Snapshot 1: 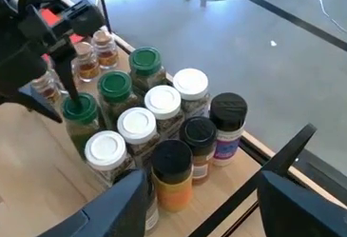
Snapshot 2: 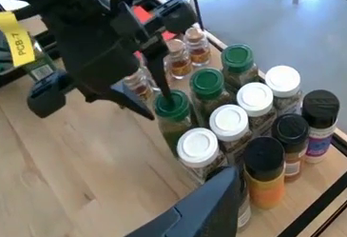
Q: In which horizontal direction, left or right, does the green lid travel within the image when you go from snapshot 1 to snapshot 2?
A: right
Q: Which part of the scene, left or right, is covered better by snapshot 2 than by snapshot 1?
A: left
